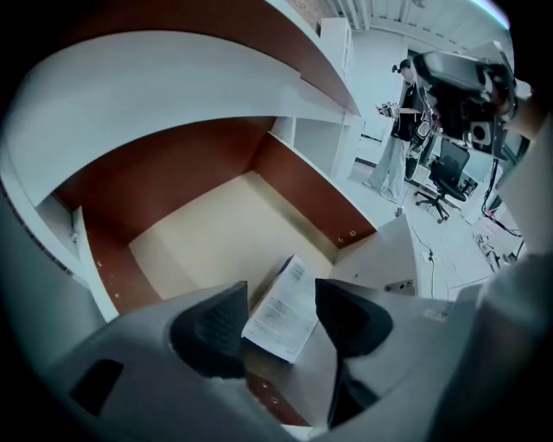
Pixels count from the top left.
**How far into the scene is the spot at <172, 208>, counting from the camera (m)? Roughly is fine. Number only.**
0.17

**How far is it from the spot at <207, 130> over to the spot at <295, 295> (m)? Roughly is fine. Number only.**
0.25

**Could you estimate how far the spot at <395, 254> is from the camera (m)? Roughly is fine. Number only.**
0.14

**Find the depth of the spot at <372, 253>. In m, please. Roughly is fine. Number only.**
0.18

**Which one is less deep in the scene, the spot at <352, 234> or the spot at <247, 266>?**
spot at <247, 266>

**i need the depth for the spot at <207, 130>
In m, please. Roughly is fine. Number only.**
0.13

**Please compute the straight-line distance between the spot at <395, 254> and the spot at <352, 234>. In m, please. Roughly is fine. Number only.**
0.11

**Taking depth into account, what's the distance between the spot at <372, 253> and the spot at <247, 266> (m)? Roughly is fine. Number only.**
0.20

